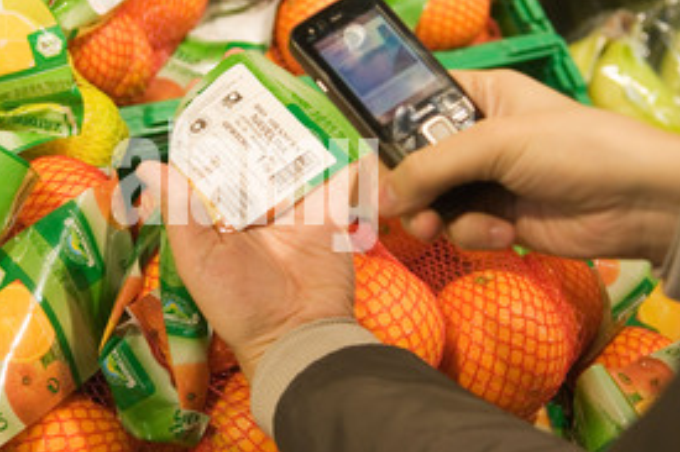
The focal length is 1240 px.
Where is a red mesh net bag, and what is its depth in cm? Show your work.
Location: (505, 317)
Edge pixels: (379, 228), (574, 361)
Size in pixels = √((574 - 379)² + (361 - 228)²) = 236 px
Actual size ≈ 11.7 cm
Distance from the camera = focal length · actual size / size in pixels = 1240 · 11.7 / 236 = 61.5 cm
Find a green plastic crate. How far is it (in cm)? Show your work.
Location: (493, 58)
Edge pixels: (127, 122), (567, 58)
Size in pixels = √((567 - 127)² + (122 - 58)²) = 445 px
Actual size ≈ 29.2 cm
Distance from the camera = focal length · actual size / size in pixels = 1240 · 29.2 / 445 = 81.4 cm
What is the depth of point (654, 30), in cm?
95.4
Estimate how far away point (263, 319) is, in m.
0.57
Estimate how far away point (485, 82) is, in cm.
62.8
